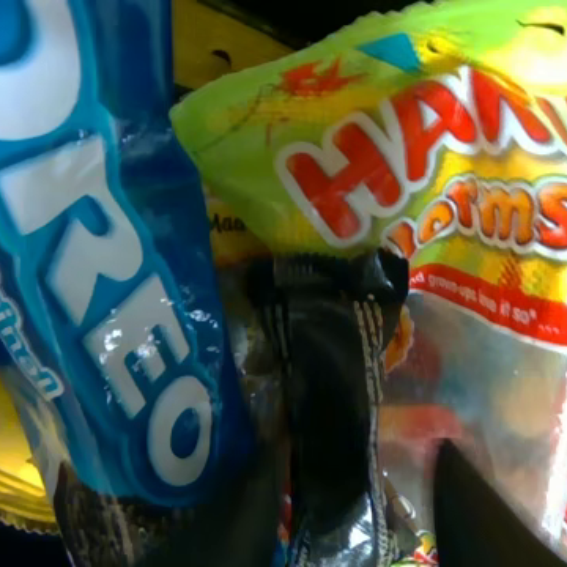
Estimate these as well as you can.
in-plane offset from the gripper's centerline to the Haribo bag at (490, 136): Right by 28 millimeters, up by 54 millimeters
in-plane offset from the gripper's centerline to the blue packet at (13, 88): Left by 41 millimeters, up by 66 millimeters
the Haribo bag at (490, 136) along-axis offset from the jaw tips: 31 millimeters
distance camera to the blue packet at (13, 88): 63 millimeters
